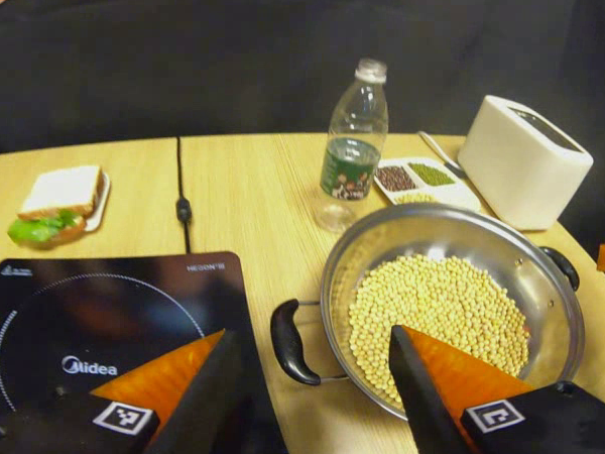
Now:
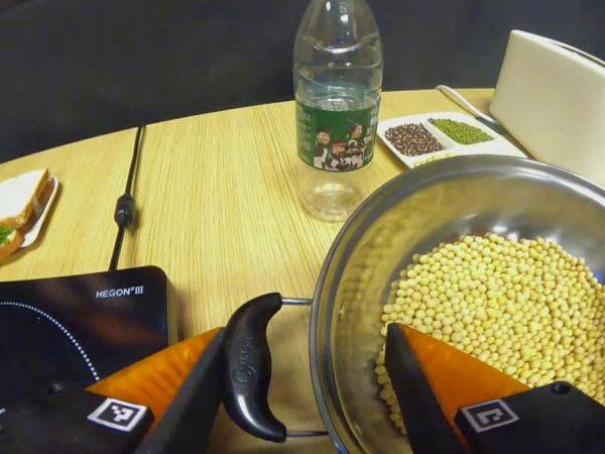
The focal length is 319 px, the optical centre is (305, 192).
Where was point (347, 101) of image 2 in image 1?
[361, 156]
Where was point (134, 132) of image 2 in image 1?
[173, 143]
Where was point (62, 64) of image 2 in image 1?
[111, 72]
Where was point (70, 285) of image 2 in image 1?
[148, 263]
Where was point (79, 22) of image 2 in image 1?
[134, 39]
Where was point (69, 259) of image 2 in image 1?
[130, 244]
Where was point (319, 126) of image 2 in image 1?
[340, 170]
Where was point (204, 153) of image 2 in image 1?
[236, 170]
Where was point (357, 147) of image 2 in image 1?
[362, 186]
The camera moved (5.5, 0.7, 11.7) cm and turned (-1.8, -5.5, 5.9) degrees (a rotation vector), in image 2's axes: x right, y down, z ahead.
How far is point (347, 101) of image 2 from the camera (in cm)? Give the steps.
Match in image 1: (361, 156)
Lens distortion: too large to triangulate
Depth ≈ 19.0 cm
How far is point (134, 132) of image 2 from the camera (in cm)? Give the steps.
Match in image 1: (173, 143)
Lens distortion: too large to triangulate
Depth ≈ 40.4 cm
